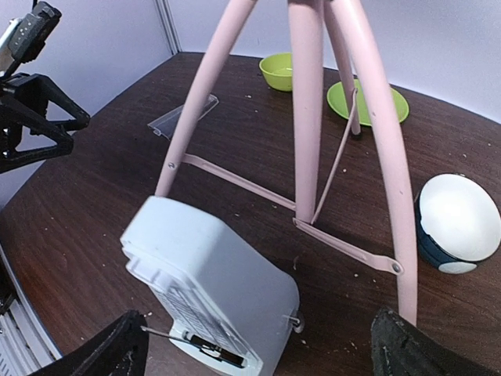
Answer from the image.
<question>Could you estimate how far the tripod leg seen at (239,9) is from the fingertips of the gripper? Round it.</question>
<answer>The separation between the fingertips and the tripod leg seen at (239,9) measures 6 inches.</answer>
